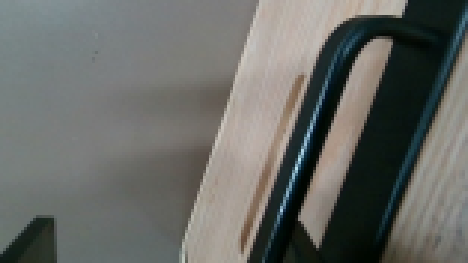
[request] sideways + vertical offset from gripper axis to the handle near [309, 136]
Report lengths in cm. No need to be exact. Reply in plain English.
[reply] The offset is 5 centimeters to the right and 4 centimeters up.
